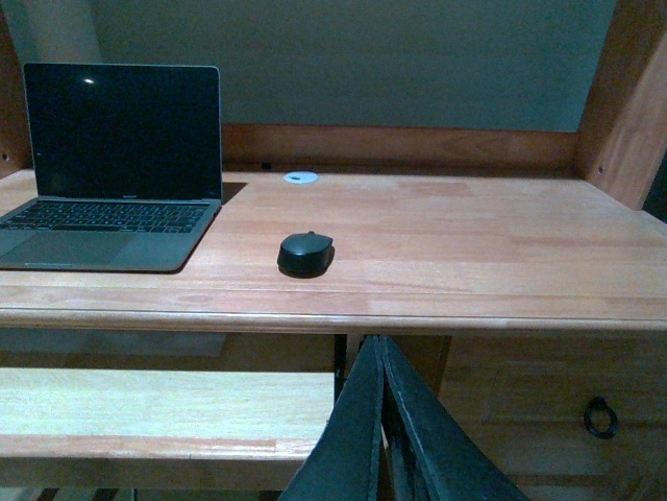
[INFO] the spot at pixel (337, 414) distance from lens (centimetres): 7.2
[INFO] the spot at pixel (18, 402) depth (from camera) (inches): 16.0
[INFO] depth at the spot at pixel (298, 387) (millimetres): 426
